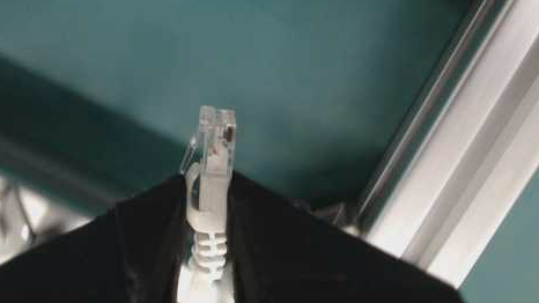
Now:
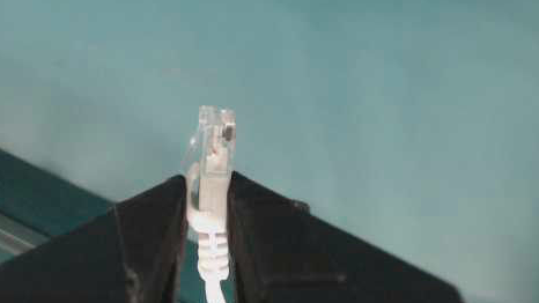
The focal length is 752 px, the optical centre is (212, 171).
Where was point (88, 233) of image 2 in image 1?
on the gripper
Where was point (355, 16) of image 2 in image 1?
out of view
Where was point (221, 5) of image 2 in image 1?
out of view
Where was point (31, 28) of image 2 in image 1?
out of view
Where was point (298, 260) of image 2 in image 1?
on the gripper
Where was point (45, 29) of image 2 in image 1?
out of view
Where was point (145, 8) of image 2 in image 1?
out of view
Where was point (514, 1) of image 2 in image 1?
out of view
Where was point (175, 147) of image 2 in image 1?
out of view
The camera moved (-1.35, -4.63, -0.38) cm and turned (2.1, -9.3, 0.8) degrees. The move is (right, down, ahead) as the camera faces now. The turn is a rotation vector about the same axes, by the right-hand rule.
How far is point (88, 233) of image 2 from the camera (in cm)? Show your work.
In image 1: it moves with the camera, so can't triangulate
Depth by eye ≈ 10.7 cm
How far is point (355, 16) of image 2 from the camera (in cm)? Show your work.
In image 1: out of view, so can't triangulate
Depth by eye ≈ 21.5 cm
